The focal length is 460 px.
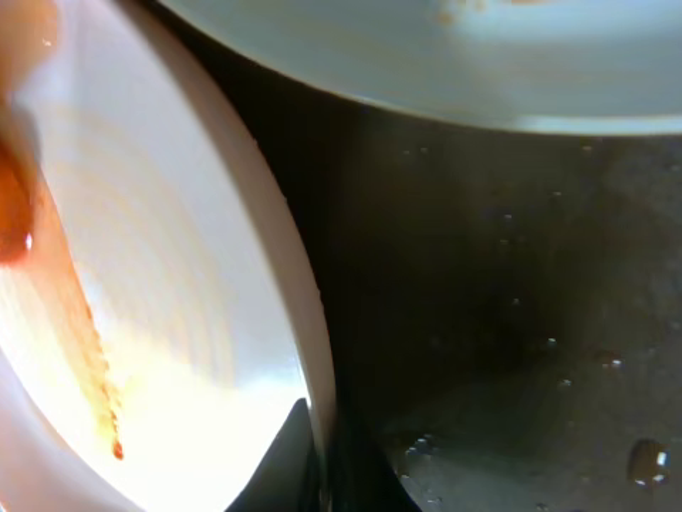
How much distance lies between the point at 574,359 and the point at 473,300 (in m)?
0.02

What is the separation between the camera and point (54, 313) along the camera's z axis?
0.482ft

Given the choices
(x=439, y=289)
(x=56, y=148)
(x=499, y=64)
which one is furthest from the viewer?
(x=56, y=148)

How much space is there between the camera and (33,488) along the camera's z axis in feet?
0.54

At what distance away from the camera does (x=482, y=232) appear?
3.04 inches

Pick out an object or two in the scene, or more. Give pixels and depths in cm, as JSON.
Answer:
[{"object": "tray floor", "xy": [557, 313], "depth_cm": 7.5}]

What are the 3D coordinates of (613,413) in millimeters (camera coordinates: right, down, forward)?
(44, 25, 75)

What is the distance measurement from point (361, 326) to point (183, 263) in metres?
0.04

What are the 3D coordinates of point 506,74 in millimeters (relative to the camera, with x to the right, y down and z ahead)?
(22, -24, 63)

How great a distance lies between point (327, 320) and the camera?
0.323ft

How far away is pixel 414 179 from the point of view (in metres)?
0.08

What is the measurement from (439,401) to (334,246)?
0.120 feet

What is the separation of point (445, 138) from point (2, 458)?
0.644ft

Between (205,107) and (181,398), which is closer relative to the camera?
(205,107)

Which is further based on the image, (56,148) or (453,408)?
(56,148)

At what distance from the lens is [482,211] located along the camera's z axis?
76 mm

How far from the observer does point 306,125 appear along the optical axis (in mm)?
88

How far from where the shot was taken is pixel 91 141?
0.11m
